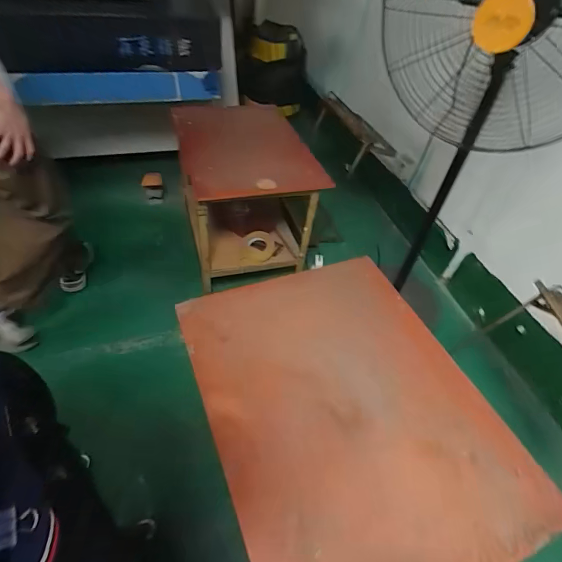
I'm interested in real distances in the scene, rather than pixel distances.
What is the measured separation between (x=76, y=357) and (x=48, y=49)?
107.9cm

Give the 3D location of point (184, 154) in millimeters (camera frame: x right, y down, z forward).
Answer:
(-376, -492, 1385)

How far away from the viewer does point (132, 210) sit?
68.24 inches

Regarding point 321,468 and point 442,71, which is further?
point 442,71

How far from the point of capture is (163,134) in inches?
59.70

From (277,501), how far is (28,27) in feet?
5.332

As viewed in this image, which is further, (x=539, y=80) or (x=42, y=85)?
(x=42, y=85)

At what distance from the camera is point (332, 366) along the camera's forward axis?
2.393ft

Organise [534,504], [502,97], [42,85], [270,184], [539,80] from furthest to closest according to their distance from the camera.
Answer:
[42,85] → [270,184] → [502,97] → [539,80] → [534,504]

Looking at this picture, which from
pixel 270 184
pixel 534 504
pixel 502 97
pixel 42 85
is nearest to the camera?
pixel 534 504

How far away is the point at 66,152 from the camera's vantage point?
163.7 cm

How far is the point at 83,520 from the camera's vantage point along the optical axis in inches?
17.31

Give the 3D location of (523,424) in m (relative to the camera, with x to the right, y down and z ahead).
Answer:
(0.905, 0.535, 1.332)

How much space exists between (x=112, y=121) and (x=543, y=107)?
58.88 inches

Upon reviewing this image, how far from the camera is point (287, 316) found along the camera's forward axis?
2.594ft

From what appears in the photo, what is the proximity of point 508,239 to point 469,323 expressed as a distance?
40.4 centimetres

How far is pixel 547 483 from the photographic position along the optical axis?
1.996ft

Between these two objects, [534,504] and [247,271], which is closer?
[534,504]

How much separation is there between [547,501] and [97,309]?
1.464m

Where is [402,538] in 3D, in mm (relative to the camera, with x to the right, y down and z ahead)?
(177, 377, 522)

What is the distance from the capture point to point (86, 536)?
1.415 ft

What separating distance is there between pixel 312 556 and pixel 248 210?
122.2 centimetres

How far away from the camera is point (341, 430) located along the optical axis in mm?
643
